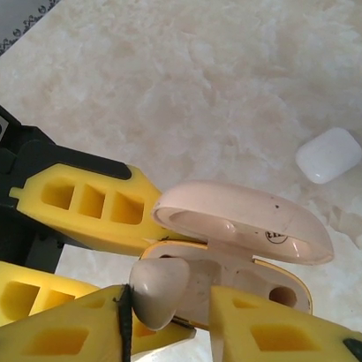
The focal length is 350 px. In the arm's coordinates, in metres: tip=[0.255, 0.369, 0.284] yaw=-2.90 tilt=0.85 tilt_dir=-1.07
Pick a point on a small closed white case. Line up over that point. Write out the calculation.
Small closed white case: pixel (329, 155)
Where the gripper would land: (171, 302)
Offset right in the picture: about 0.094 m
Offset up in the picture: about 0.135 m
Picture right, in the arm's axes = (cos(yaw), sin(yaw)) = (cos(-2.90), sin(-2.90)) = (-0.971, -0.239)
Picture up, in the arm's axes = (-sin(yaw), cos(yaw)) = (0.239, -0.971)
Move = offset right * picture right + offset up * picture up = 0.094 * (-0.971, -0.239) + 0.135 * (0.239, -0.971) = (-0.059, -0.154) m
Goal = tip + move = (0.255, 0.369) + (-0.059, -0.154) = (0.196, 0.215) m
Length of the move = sqrt((-0.059)^2 + (-0.154)^2) = 0.165 m
Lined up already (within 0.02 m)? 0.165 >= 0.02, so no
